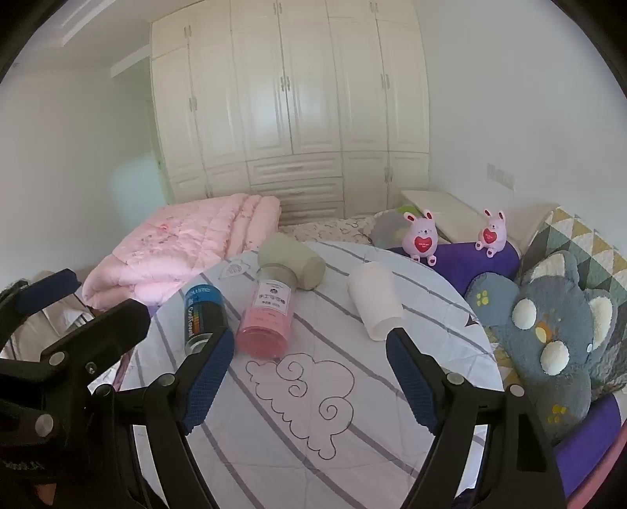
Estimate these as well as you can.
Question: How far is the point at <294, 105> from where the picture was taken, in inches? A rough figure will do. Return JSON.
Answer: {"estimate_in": 62}

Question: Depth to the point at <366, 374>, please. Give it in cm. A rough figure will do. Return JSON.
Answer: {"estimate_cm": 26}

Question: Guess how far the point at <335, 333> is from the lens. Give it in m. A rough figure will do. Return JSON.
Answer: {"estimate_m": 0.32}

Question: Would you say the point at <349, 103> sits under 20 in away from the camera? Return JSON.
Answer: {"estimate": false}

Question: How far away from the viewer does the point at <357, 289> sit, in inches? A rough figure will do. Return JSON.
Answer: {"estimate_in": 13}

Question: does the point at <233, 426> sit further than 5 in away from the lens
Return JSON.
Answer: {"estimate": true}

